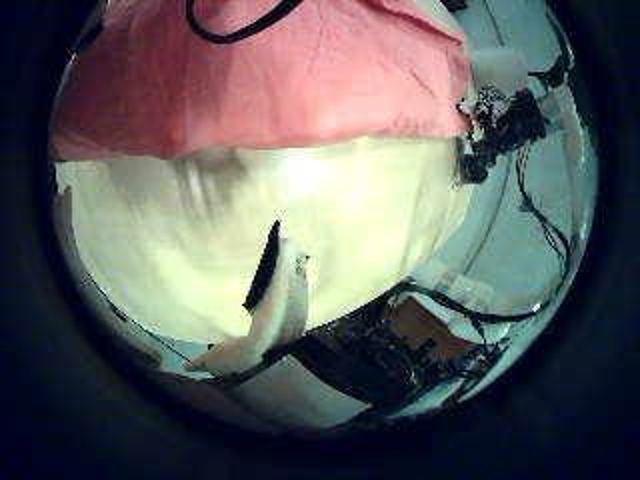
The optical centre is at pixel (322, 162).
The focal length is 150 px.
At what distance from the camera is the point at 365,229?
17.9cm

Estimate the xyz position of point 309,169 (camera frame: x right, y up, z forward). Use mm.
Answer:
(-11, -6, 130)

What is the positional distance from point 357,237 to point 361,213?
0.036 meters

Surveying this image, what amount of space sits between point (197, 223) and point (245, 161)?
0.068 m

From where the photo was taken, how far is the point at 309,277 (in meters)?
0.157

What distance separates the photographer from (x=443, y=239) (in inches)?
15.12

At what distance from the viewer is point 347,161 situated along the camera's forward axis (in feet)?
0.477

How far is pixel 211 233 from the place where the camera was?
0.101m

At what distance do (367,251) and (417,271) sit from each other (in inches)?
14.20

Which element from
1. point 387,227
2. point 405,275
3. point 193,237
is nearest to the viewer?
point 193,237

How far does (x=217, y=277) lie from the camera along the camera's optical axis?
10.7cm

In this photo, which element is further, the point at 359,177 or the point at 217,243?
the point at 359,177

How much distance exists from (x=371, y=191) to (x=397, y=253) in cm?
17.6

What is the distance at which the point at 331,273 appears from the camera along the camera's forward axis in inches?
6.77

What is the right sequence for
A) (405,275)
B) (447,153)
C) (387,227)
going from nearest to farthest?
(387,227) < (447,153) < (405,275)

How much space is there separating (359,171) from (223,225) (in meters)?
0.137

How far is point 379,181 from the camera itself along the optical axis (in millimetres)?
171

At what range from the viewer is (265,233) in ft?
0.403

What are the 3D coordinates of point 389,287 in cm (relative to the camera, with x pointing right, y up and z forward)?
(16.1, -30.1, 27.7)

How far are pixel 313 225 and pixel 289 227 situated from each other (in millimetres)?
24

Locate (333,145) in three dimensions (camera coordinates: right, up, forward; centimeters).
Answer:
(1.0, 1.5, 13.5)

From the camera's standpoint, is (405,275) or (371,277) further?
(405,275)

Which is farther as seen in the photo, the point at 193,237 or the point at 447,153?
the point at 447,153
